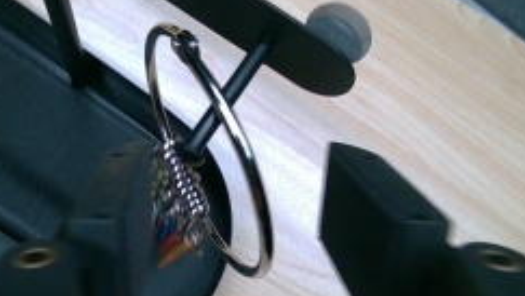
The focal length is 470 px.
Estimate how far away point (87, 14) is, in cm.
32.0
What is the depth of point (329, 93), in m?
0.14
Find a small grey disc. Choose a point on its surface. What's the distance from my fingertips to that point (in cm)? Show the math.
Where the fingertips would meet: pixel (236, 200), depth ≈ 11.2 cm
Small grey disc: pixel (340, 29), depth ≈ 33.8 cm
Ahead = object depth - fingertip depth = 33.8 - 11.2 = 22.6 cm
Right of the fingertips ≈ 9.3 cm
Down from the fingertips ≈ -10.7 cm
Distance = √(ahead² + right² + down²) = √(22.6² + 9.3² + (-10.7)²) = 26.7 cm
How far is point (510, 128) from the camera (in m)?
0.34
